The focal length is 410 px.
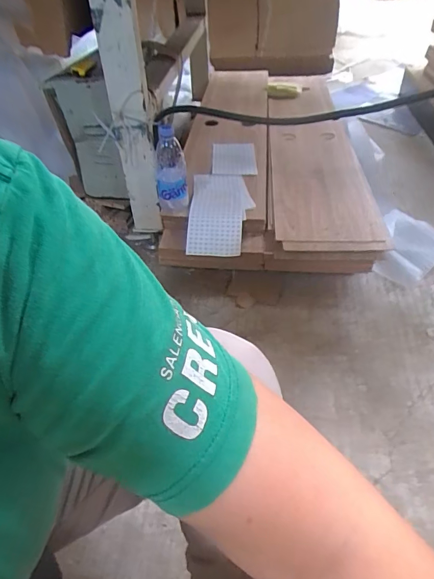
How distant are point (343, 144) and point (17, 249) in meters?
1.33

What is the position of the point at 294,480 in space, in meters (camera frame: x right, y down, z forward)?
(0.036, 0.090, 0.191)

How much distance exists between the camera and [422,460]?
2.294ft

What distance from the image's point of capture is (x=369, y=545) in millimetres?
185

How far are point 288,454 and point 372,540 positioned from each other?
0.05 meters

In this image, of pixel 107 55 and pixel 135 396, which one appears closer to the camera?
pixel 135 396

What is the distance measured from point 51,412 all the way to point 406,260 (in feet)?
3.39

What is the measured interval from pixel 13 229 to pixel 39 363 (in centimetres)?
4.9

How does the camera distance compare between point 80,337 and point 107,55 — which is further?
point 107,55

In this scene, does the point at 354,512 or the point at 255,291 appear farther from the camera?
the point at 255,291

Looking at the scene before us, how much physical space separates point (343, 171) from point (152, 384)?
114.8 cm

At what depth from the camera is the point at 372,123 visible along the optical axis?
178.2 centimetres

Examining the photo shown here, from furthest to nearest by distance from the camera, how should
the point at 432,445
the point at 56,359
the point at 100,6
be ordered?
1. the point at 100,6
2. the point at 432,445
3. the point at 56,359

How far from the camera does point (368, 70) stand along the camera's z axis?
7.107 feet

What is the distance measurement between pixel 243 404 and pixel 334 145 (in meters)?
1.28

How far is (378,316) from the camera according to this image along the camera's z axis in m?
0.95

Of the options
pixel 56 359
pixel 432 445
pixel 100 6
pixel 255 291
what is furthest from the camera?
pixel 255 291

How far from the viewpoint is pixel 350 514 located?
19.2 cm

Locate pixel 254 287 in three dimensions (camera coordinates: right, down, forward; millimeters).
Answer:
(96, -5, 1037)

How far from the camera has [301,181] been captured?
1.14 metres

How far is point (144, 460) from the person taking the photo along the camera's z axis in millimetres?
170

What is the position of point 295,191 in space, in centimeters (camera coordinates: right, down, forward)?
(21.5, -26.9, 111.5)

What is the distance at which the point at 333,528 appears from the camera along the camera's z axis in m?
0.19
